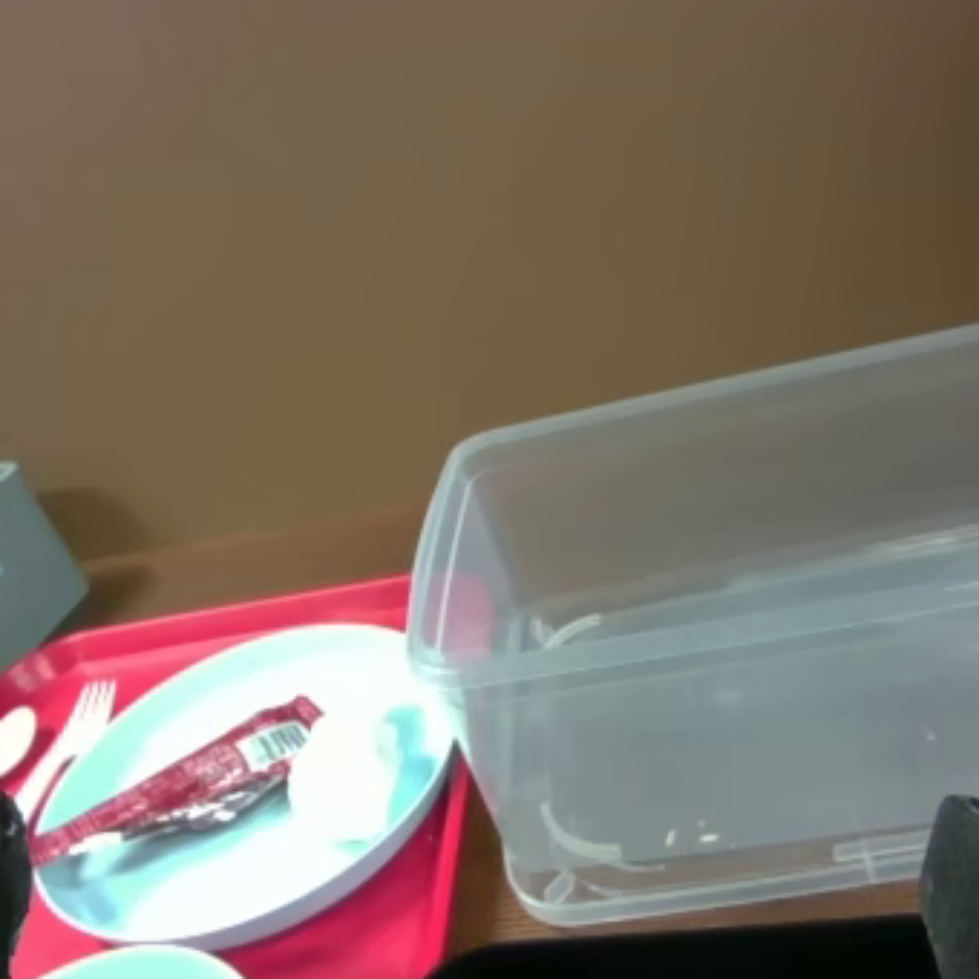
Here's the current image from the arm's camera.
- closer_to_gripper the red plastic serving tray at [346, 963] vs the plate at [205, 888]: The red plastic serving tray.
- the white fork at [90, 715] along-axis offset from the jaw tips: 31.7 cm.
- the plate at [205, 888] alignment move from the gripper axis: Left 10.3 cm and down 21.0 cm.
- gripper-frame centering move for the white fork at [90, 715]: Left 20.1 cm and down 23.2 cm.
